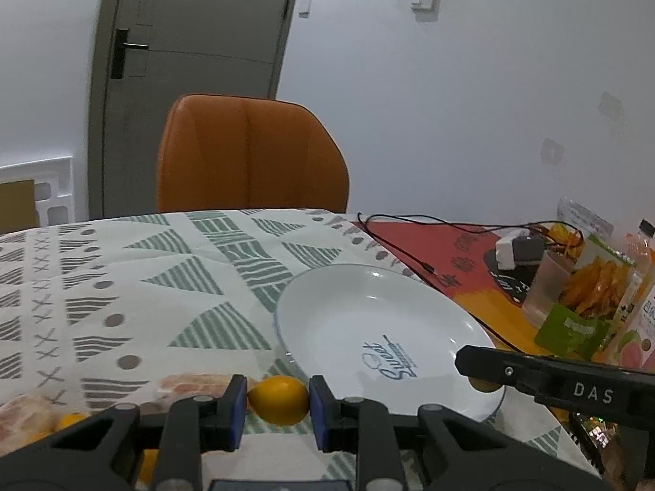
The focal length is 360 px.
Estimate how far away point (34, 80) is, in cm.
100.8
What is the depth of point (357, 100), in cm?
113.2
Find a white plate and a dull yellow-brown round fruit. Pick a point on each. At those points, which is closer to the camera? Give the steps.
White plate: at (384, 337), depth ≈ 32.5 cm
Dull yellow-brown round fruit: at (279, 397), depth ≈ 13.5 cm
Comparison: 13.5 < 32.5
Answer: dull yellow-brown round fruit
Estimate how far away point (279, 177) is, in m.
0.803
